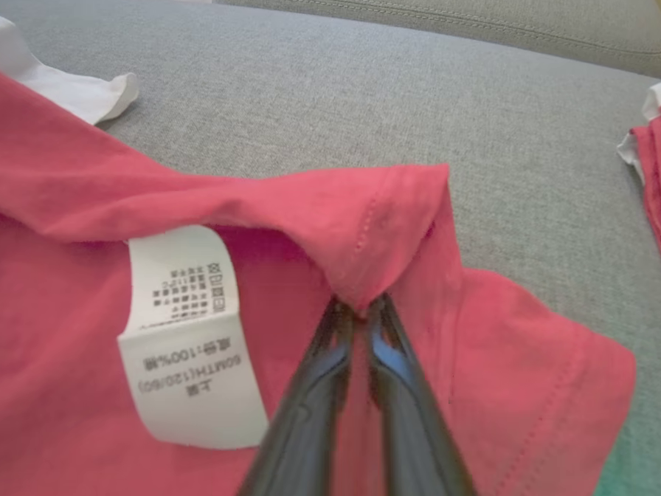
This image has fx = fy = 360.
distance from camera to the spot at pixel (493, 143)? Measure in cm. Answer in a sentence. In this image, the depth of the spot at pixel (493, 143) is roughly 16.3 centimetres.
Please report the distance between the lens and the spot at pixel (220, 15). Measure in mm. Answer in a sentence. Looking through the camera, the spot at pixel (220, 15) is about 253 millimetres away.
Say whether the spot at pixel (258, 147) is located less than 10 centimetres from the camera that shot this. no
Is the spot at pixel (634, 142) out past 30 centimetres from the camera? no
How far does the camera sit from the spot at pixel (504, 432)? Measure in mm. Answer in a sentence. The distance from the camera to the spot at pixel (504, 432) is 84 millimetres.
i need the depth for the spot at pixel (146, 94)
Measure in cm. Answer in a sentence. Measured from the camera, the spot at pixel (146, 94) is 18.2 centimetres away.
